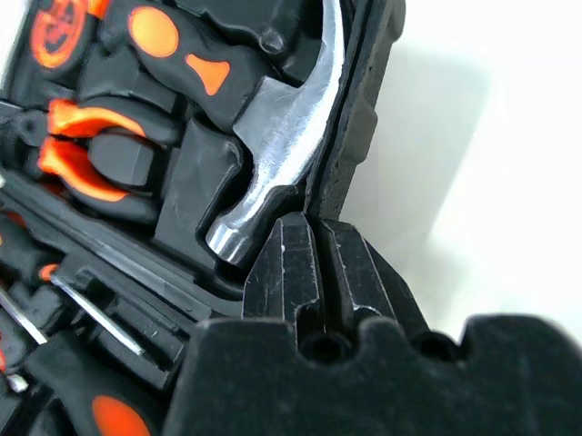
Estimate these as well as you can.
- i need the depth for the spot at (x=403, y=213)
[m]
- 0.148 metres
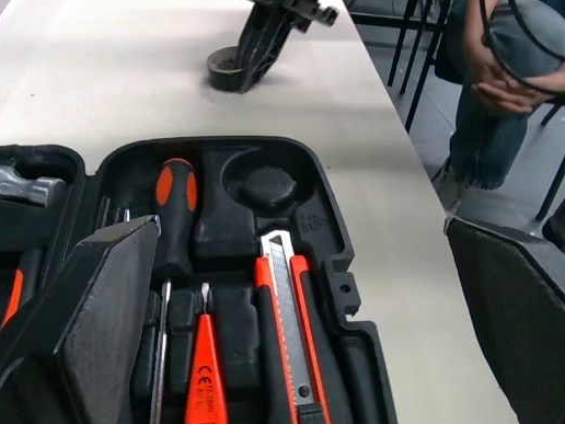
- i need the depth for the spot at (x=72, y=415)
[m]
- 0.063 metres
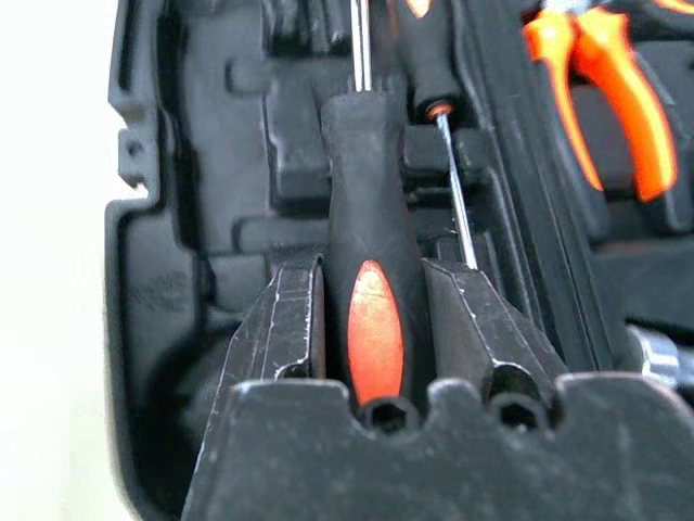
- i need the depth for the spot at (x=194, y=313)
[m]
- 0.132 metres
